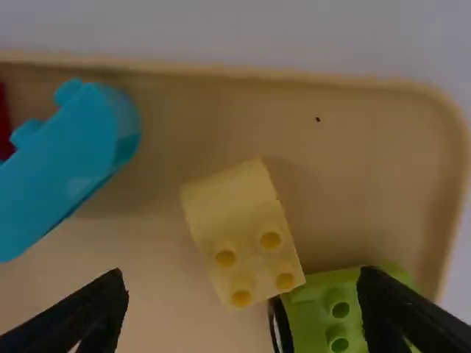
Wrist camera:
In the approach direction, what's the distance between the fingertips and the pale yellow curved block at <246, 235>, in cm? Just the number.
1.2
What's the remaining forward stroke to the green wheeled block at <335, 312>, in cm? Just the number.
0.8
Quick one: gripper-relative move to the blue curved block at <67, 162>, all three components, in cm?
4.7 to the left; 4.3 up; 0.1 forward
What left-right shift would put the TCP in line with the green wheeled block at <335, 312>, in cm?
3.6 to the right
